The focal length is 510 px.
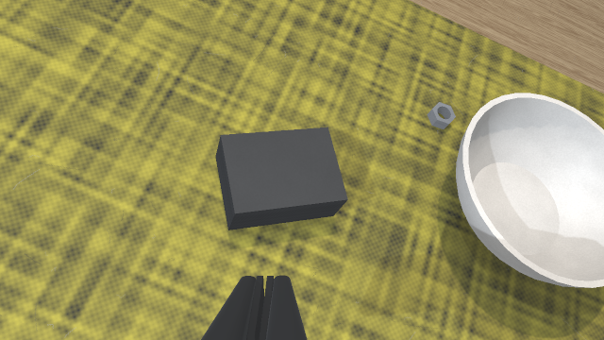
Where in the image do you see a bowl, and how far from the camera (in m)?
(536,188), 0.287 m

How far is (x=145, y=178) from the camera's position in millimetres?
235

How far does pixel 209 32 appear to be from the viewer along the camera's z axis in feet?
0.919

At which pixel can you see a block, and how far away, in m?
[278,177], 0.228 m

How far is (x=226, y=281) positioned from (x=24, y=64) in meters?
0.143

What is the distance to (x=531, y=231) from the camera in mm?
273

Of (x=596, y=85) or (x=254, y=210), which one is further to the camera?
(x=596, y=85)

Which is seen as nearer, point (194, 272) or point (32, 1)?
point (194, 272)

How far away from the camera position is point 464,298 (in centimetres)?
25.0

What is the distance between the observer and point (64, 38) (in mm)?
255

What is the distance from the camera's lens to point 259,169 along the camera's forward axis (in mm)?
227

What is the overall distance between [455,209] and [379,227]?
1.83 inches

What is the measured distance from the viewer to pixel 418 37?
0.320 meters

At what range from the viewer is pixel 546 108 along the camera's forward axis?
0.274 meters

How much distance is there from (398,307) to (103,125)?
164 millimetres

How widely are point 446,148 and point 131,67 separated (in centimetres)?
17.6

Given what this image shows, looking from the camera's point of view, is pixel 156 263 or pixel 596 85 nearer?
pixel 156 263

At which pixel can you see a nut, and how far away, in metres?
(444, 112), 0.295 metres

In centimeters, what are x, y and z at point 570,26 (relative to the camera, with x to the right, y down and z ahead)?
(73.8, -39.3, 139.3)

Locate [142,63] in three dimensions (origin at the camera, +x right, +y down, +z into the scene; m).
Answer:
(-0.082, -0.055, 0.261)
